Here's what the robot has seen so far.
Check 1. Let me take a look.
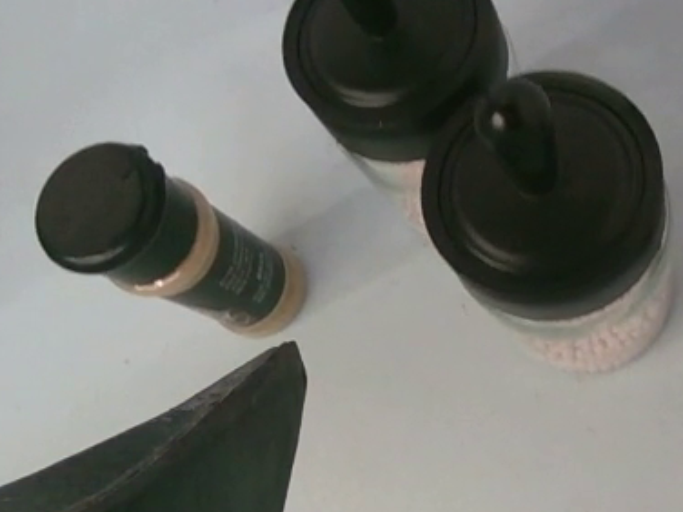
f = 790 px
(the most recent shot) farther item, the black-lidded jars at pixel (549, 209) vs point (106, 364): point (106, 364)
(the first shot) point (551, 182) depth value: 182 millimetres
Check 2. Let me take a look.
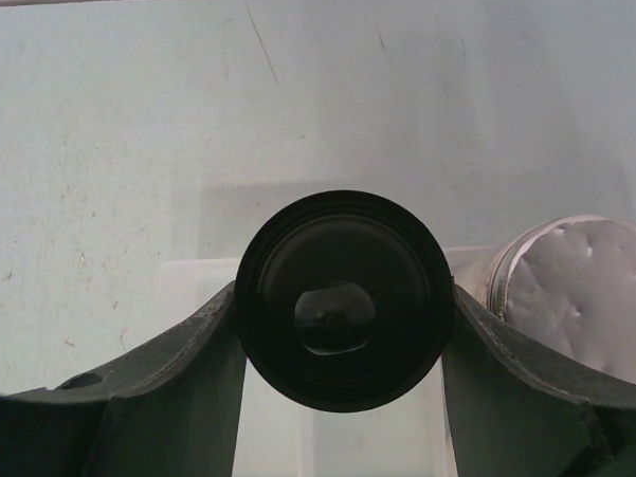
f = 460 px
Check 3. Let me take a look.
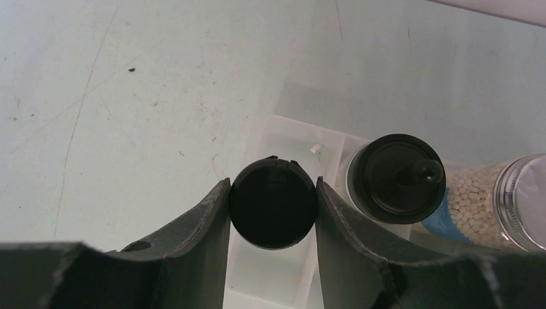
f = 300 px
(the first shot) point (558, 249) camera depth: 182 millimetres
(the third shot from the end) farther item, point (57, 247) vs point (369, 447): point (369, 447)
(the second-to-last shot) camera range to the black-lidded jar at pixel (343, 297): 122 millimetres
